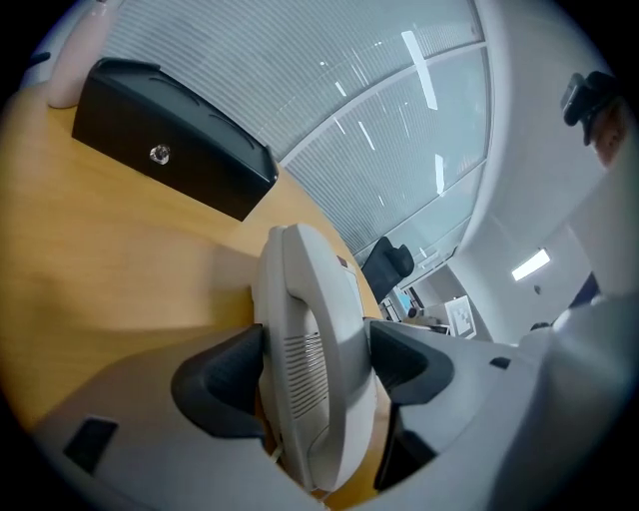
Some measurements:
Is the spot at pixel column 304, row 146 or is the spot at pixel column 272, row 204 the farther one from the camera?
the spot at pixel column 304, row 146
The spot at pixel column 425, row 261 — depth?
2652 mm
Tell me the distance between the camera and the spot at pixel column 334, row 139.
631 mm
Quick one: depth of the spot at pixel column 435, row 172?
924 mm
